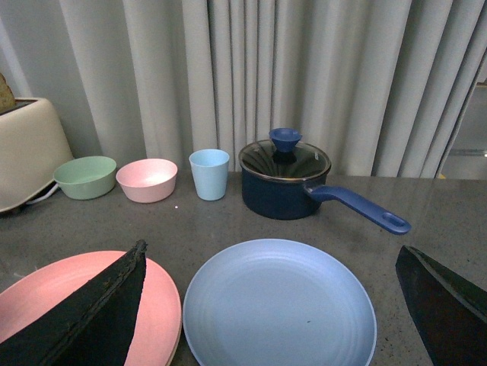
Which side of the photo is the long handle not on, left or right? left
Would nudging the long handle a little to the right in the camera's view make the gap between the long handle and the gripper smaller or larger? larger
